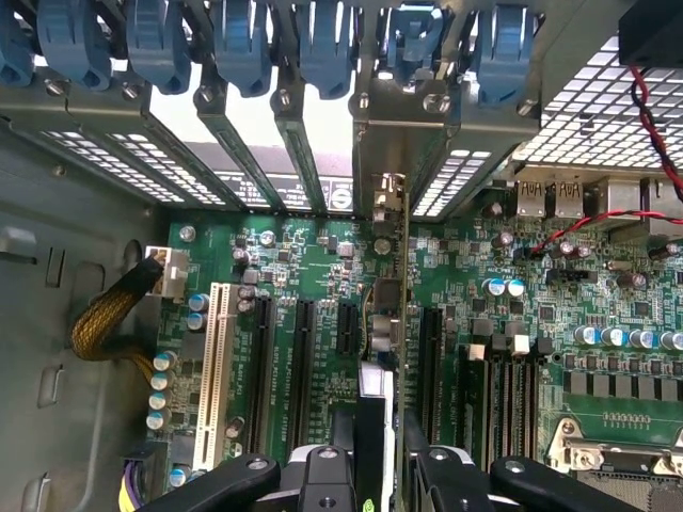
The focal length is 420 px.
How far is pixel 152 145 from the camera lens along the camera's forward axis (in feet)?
0.43

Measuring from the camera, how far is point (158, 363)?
20.2 cm

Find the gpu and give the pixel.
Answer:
(371, 411)

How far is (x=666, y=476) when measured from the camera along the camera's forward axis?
194 mm

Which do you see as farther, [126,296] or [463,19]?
[126,296]

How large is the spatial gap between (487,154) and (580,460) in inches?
6.29

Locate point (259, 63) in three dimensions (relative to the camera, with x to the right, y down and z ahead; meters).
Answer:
(-0.019, -0.046, 0.098)

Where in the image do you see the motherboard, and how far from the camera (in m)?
[597, 308], 0.207 m

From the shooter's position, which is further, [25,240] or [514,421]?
[514,421]

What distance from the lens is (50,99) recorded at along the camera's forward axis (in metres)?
0.11

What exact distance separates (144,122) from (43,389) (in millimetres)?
103

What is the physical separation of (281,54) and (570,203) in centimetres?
15.8

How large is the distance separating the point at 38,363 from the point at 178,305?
7.4 cm

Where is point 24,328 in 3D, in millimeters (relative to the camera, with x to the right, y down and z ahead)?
(-104, 22, 136)

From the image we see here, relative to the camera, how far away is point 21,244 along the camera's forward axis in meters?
0.13

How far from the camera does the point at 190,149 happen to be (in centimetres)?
13.7

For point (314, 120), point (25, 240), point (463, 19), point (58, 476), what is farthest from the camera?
point (58, 476)

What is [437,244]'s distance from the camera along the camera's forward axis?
0.21 meters

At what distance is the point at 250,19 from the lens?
0.303 feet
